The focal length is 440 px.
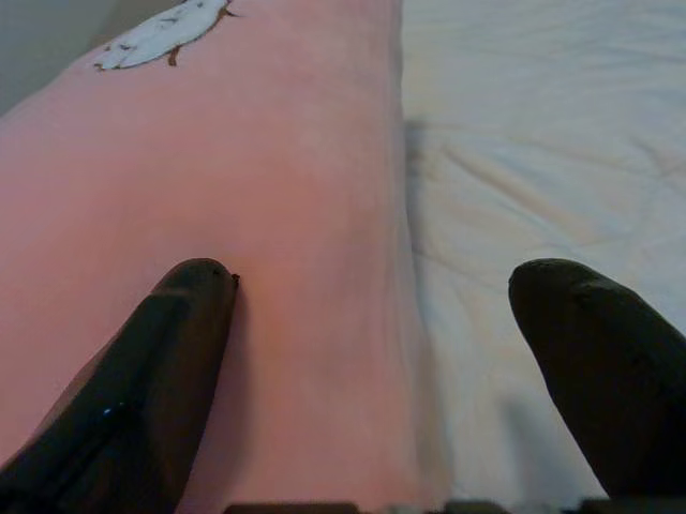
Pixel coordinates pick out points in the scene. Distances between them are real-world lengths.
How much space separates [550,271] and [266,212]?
0.236ft

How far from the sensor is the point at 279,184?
0.126m

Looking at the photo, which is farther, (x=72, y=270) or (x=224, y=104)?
(x=224, y=104)

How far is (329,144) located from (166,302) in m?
0.081

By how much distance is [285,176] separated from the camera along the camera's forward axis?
128 millimetres

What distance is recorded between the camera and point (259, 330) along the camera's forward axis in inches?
4.03

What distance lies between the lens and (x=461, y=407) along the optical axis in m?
0.174

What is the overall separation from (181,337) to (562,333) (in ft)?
0.229

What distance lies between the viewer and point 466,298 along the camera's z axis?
200 mm

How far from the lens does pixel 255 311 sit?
0.345ft

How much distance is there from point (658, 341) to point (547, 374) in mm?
29

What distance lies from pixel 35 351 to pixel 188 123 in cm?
8.0

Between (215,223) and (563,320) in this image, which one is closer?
(563,320)

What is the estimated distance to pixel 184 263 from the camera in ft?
0.309

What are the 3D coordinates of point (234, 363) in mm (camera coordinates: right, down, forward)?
(-24, 24, 98)

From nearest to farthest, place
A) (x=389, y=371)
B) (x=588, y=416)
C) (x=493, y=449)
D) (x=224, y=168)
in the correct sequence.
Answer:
(x=588, y=416), (x=389, y=371), (x=224, y=168), (x=493, y=449)

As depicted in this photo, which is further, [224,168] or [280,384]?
[224,168]

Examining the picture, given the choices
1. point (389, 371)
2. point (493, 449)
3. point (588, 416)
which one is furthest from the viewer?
point (493, 449)

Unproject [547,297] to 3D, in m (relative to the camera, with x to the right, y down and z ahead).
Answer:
(0.042, 0.009, 0.089)

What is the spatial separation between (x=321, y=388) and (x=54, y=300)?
0.070 metres

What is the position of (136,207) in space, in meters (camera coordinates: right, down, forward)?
(-0.058, -0.013, 0.123)

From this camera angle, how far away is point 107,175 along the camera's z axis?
13.1 centimetres

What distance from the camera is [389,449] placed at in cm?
9.5
